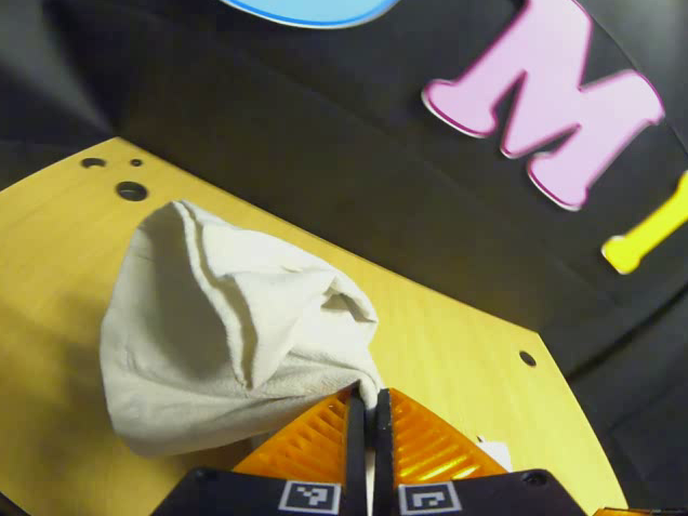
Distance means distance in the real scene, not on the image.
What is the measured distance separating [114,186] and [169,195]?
9.3 centimetres

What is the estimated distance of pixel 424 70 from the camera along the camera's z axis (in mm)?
344

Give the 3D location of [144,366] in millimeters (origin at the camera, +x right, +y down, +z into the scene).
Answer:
(-90, 56, 130)

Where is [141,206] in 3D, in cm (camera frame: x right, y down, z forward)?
(-29.5, -7.9, 43.5)

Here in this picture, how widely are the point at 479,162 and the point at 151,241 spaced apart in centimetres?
41.6

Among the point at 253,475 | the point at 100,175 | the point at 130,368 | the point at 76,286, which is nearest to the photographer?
the point at 253,475

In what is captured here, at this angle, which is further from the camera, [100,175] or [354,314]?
[100,175]

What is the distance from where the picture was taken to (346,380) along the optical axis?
0.13 m

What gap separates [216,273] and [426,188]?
0.40m

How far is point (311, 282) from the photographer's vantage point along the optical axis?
0.14 meters

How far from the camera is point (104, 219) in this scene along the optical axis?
0.38 m

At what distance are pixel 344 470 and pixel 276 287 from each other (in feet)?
0.26

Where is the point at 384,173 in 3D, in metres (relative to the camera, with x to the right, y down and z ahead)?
(0.055, -0.132, 0.462)

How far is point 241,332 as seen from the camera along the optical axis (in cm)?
12.2

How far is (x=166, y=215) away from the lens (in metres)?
0.14

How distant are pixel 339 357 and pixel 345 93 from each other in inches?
14.53

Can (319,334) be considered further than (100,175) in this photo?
No

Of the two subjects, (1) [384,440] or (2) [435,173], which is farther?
(2) [435,173]

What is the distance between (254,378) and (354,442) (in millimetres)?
48

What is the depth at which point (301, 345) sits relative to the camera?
0.439 feet

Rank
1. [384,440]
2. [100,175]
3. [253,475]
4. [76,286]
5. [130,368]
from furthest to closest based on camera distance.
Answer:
[100,175]
[76,286]
[130,368]
[384,440]
[253,475]

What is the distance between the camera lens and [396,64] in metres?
0.34

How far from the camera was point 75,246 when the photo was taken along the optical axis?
32.5 cm
